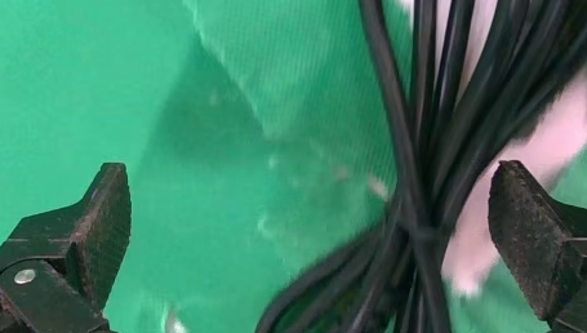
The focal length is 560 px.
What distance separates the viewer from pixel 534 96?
146 mm

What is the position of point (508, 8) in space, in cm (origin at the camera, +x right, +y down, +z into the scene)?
(5.1, -3.8, 13.4)

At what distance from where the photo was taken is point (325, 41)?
0.540 feet

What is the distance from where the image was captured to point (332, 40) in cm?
16.4

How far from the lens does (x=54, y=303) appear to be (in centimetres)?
9.7

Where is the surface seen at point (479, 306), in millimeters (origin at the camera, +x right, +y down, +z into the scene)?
(59, 44, 180)

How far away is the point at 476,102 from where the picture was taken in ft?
0.470

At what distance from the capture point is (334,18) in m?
0.162

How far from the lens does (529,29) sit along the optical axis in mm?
139

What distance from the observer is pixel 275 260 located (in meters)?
0.199

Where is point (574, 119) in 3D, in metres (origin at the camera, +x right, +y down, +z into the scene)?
(0.077, -0.013, 0.156)

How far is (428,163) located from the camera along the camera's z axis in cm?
15.6
